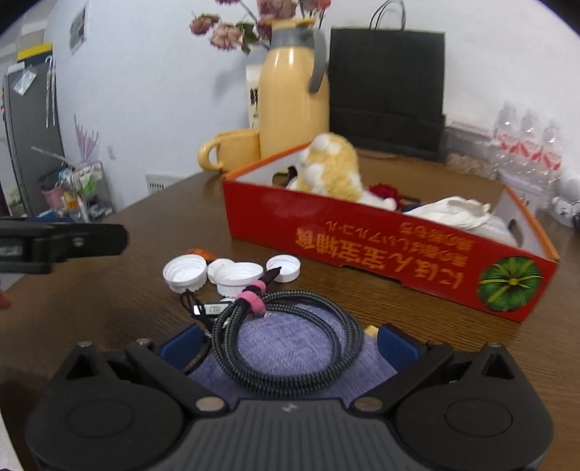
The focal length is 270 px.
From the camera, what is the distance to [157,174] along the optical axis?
112.4cm

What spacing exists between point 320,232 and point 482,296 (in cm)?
15.7

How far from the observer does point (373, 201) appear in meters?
0.240

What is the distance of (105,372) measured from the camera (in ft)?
0.203

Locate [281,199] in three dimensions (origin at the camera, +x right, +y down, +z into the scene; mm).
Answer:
(-8, -55, 236)

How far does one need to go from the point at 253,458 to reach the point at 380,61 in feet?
2.020

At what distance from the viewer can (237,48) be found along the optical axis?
24.96 inches

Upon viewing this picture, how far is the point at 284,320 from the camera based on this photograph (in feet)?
0.578

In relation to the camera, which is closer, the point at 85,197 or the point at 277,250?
the point at 277,250

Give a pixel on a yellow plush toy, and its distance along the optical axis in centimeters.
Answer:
(332, 170), 22.2 centimeters

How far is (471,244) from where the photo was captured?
17.2 centimetres

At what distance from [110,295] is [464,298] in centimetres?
33.3

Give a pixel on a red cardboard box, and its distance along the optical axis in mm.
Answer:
[363, 239], 220 mm

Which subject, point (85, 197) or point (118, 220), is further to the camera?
point (85, 197)

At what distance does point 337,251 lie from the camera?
0.792 feet

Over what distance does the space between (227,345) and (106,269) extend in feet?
0.699

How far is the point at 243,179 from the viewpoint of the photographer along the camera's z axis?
11.26 inches

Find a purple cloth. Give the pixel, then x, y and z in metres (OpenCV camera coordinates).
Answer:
(290, 357), at (0.000, 0.055, 0.148)

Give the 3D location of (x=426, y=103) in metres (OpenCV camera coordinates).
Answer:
(0.267, -0.312, 0.415)

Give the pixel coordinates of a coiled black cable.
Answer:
[348,326]

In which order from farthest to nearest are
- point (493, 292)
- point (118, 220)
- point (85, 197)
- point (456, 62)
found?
point (85, 197) > point (456, 62) > point (118, 220) > point (493, 292)
